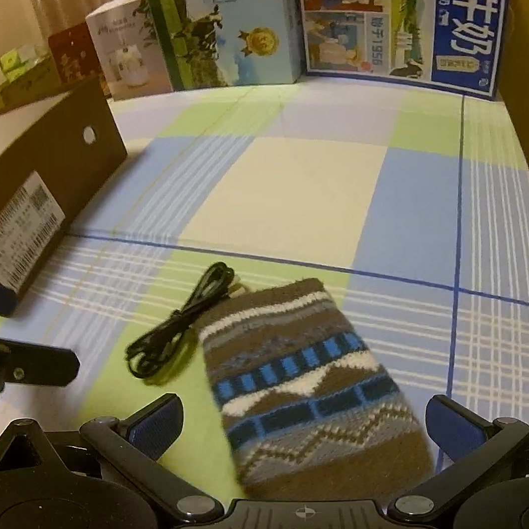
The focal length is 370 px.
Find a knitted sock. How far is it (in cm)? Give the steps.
Location: (318, 423)
Endpoints: (223, 425), (388, 374)
Apparent span = sqrt((388 - 223)^2 + (425 - 374)^2) = 173 px
Real span: about 8.9 cm
Depth = focal length * real span / apparent span = 370 * 8.9 / 173 = 19.0 cm
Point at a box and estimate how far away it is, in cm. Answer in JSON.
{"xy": [226, 20], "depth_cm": 39.6}
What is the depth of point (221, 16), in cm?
39.1
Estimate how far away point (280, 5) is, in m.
0.37
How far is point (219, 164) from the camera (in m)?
0.36
